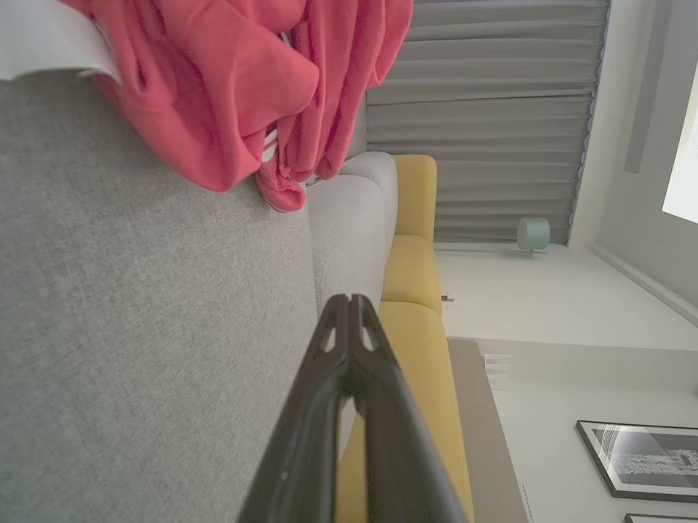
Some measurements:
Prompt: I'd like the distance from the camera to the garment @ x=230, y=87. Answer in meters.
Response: Around 0.115 m

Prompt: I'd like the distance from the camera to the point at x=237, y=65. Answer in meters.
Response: Around 0.114 m

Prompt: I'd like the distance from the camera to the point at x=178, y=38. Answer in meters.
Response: Around 0.105 m

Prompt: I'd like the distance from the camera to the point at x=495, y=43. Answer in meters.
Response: Around 3.134 m

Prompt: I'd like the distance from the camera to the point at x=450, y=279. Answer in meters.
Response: Around 2.847 m

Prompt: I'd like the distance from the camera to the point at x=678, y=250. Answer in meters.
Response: Around 2.464 m

